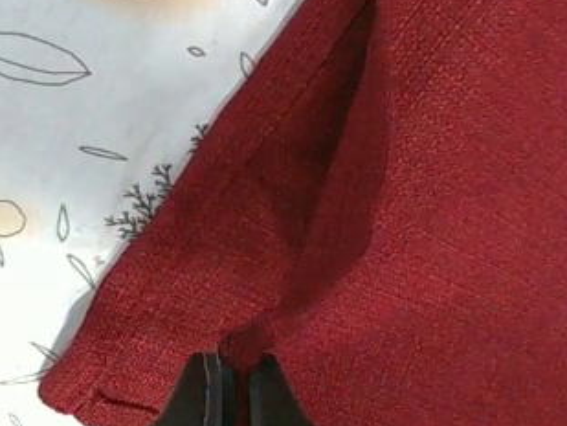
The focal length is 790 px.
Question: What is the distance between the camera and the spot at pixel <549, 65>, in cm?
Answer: 16.2 cm

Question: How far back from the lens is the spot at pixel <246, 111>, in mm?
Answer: 151 mm

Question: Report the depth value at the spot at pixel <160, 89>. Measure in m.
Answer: 0.146 m

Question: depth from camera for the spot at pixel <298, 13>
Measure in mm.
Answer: 146 mm

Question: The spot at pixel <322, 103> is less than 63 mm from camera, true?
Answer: No

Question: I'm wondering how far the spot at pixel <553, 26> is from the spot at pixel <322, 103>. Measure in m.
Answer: 0.048 m

